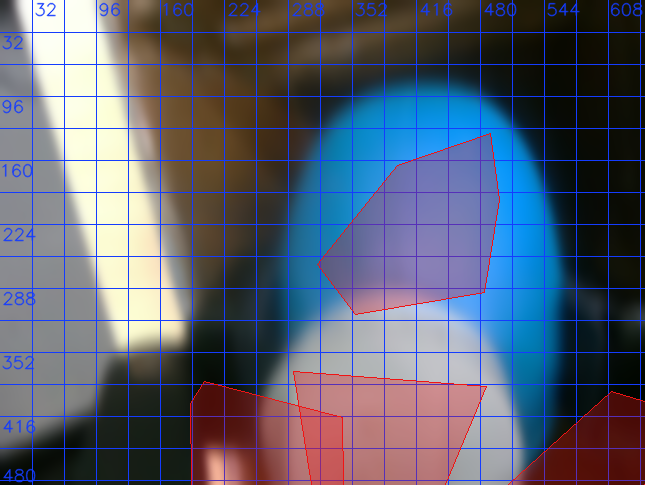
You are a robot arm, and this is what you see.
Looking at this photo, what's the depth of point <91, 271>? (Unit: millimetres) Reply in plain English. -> I'd estimate 1132 mm.
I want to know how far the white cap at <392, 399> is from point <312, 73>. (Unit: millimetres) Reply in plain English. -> My estimate is 119 mm.
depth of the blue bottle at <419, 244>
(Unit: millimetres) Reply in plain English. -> 73 mm from the camera.
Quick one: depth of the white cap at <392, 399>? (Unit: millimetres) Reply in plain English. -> It's 55 mm away.
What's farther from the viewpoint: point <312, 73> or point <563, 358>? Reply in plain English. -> Point <312, 73>, I'd say.
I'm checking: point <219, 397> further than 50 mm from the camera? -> Yes.
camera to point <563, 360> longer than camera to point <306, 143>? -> No.
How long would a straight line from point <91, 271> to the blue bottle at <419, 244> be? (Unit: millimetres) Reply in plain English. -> Around 1207 mm, point to point.
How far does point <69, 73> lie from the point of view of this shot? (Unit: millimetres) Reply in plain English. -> Its depth is about 306 mm.
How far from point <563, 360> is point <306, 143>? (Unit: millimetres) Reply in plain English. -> roughly 101 mm
